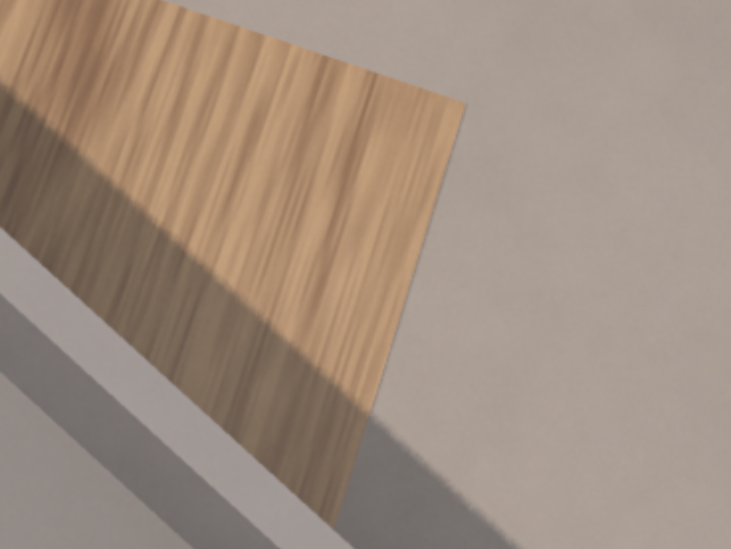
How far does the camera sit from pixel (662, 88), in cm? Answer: 54.8
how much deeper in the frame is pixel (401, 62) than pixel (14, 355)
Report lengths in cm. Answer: 9.6
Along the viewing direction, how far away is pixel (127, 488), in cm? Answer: 48.9
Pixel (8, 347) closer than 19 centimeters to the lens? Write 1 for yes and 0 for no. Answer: 0
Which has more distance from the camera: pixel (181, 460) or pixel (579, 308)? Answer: pixel (579, 308)
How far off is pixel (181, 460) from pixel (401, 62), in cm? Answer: 20.0
